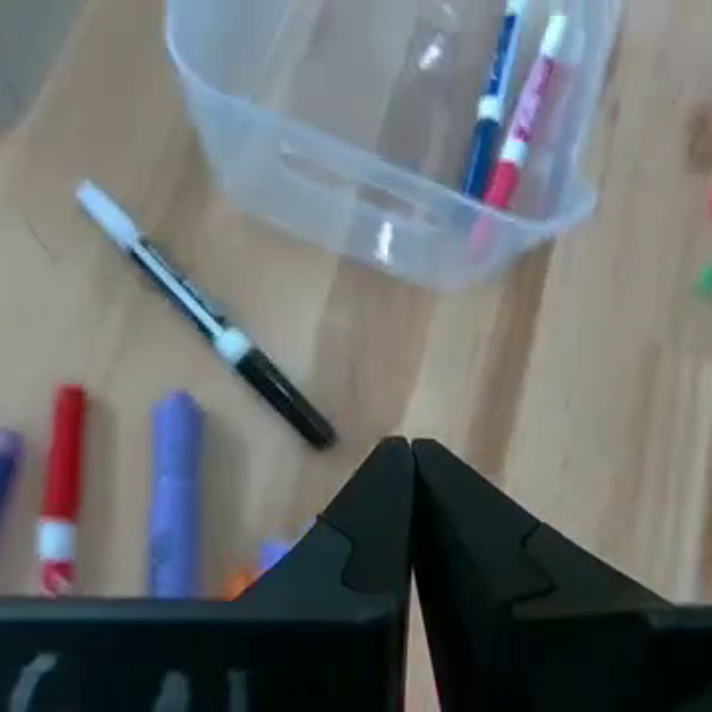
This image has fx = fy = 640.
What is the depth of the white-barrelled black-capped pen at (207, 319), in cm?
24.4
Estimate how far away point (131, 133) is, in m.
0.26
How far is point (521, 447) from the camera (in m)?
0.26
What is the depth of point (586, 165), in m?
0.30
